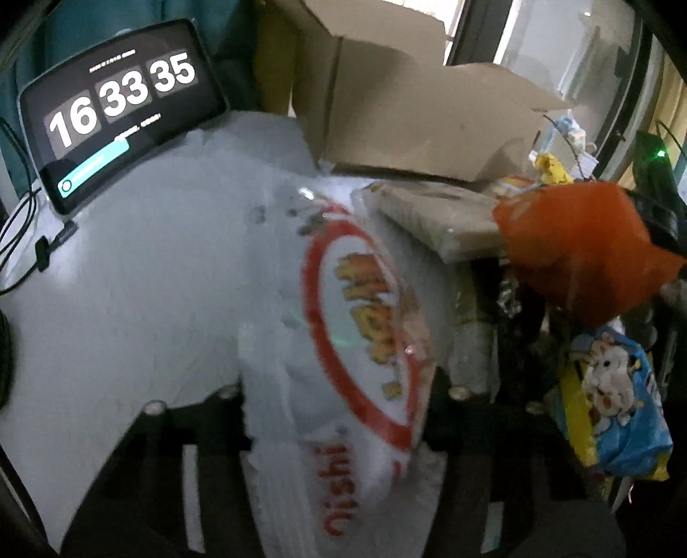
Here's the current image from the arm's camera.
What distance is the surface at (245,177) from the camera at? 20.9 cm
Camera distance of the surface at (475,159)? 21.8 cm
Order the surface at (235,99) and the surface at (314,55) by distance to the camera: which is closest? The surface at (314,55)
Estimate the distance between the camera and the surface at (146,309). 12.1 cm
